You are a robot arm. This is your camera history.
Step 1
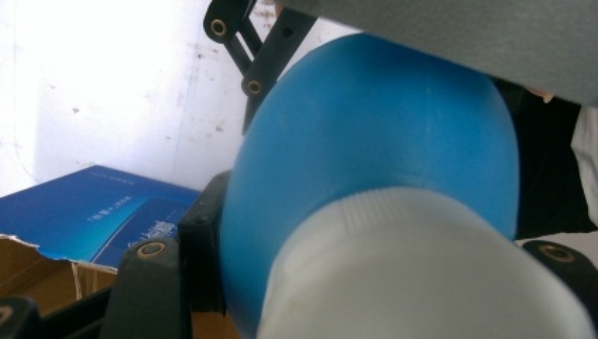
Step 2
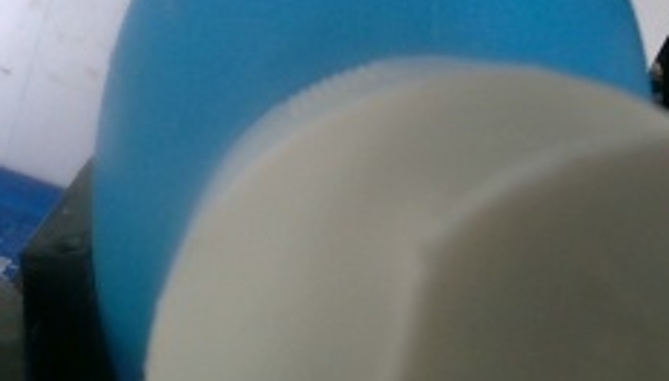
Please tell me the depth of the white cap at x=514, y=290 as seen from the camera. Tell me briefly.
It's roughly 5.8 cm from the lens.
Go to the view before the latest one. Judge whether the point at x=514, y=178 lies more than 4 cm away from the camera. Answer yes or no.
yes
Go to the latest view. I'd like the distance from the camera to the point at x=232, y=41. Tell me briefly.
Around 8.1 cm.
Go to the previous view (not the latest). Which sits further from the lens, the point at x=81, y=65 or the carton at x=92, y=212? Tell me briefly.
Probably the point at x=81, y=65.
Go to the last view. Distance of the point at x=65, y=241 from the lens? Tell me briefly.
About 9.1 cm.
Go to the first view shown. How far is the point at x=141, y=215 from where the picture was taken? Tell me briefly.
About 26.7 cm from the camera.
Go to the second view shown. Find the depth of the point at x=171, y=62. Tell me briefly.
8.4 cm from the camera.
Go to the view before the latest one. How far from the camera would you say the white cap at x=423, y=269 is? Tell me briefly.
Depth: 5.2 cm.
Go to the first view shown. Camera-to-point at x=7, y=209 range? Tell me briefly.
Maybe 22.4 cm.
